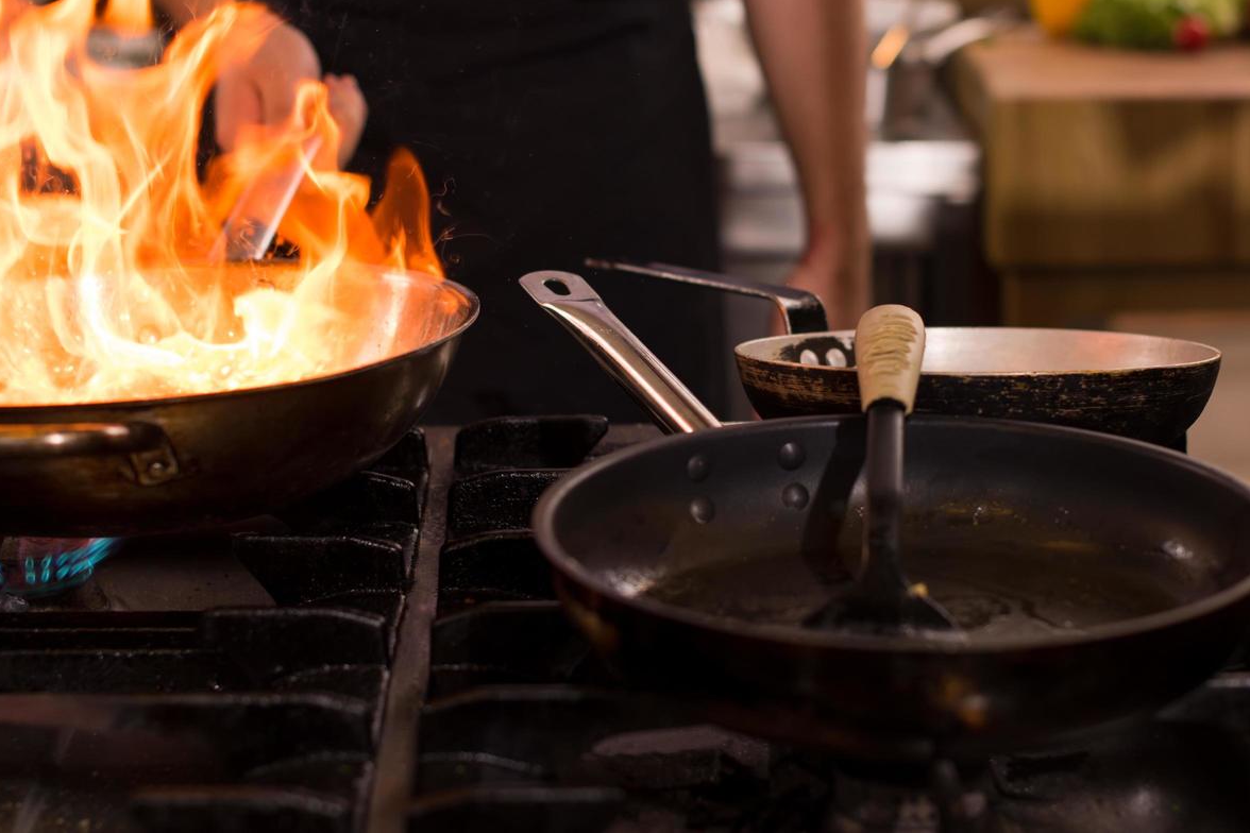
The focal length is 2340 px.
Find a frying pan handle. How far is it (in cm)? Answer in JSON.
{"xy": [14, 440], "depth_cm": 93.9}
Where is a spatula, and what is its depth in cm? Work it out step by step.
Location: (884, 487)
Edge pixels: (881, 632), (888, 305)
Size in the image = √((888 − 881)² + (632 − 305)²) = 327 px
True size ≈ 13.0 cm
Depth = focal length × true size ÷ size in the image = 2340 × 13.0 ÷ 327 = 93.0 cm
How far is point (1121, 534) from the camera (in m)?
0.982
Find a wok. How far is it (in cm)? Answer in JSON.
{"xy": [980, 534], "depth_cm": 100.3}
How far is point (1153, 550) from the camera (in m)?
0.969
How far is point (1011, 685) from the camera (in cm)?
81.1
